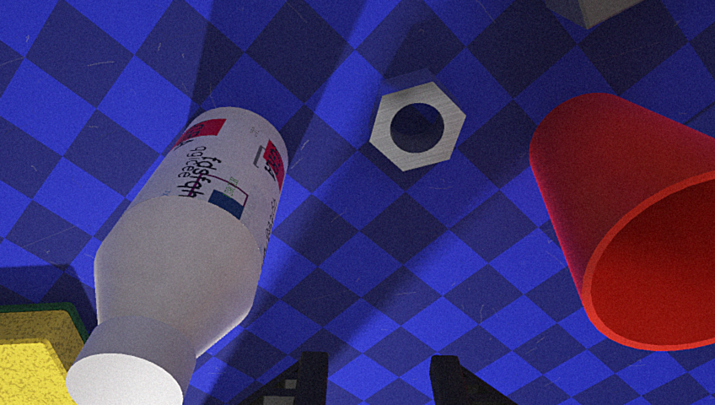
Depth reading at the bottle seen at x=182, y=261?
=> Around 14.5 centimetres.
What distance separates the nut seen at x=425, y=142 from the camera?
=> Around 23.1 centimetres.
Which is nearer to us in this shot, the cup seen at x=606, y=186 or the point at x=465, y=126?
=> The cup seen at x=606, y=186.
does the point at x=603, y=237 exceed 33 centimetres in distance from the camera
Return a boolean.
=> False
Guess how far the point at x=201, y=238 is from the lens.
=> Around 15.1 centimetres.
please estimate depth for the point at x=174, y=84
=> Around 22.7 centimetres.
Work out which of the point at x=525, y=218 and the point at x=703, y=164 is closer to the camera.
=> The point at x=703, y=164.
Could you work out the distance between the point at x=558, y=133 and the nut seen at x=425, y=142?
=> Around 5.9 centimetres.
